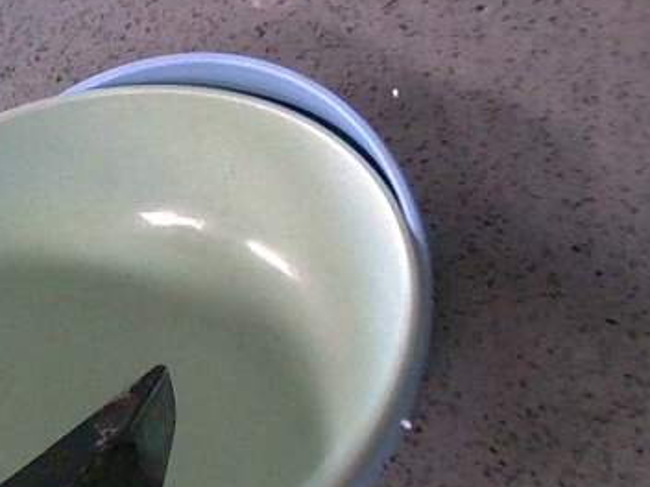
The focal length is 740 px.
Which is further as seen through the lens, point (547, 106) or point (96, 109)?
point (547, 106)

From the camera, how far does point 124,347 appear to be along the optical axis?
0.672 ft

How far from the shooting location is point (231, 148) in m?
0.187

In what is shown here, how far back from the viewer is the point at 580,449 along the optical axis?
0.617ft

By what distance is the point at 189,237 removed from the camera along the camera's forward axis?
20.7 cm

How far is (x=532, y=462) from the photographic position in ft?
0.629

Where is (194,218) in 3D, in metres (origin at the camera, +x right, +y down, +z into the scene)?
(-0.035, -0.007, 0.205)

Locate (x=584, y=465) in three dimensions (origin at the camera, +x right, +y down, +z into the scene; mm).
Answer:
(68, 58, 187)

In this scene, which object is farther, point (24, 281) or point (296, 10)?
point (296, 10)

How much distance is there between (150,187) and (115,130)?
18 mm

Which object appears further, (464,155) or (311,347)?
(464,155)

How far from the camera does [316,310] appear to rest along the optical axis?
19.6 centimetres

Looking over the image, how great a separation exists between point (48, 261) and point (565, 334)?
141 millimetres

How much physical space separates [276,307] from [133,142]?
0.057 meters

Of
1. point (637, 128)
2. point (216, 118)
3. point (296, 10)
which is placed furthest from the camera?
point (296, 10)

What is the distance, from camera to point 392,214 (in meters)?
0.160

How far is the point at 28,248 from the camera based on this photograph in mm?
201

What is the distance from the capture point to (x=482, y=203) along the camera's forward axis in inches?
8.46

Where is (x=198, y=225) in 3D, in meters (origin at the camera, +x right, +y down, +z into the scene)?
(-0.034, -0.005, 0.206)

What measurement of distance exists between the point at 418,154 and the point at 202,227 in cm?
6.9

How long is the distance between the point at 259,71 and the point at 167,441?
119 mm

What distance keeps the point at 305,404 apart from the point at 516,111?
10.6cm

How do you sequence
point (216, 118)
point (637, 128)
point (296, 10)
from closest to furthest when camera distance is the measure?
point (216, 118)
point (637, 128)
point (296, 10)
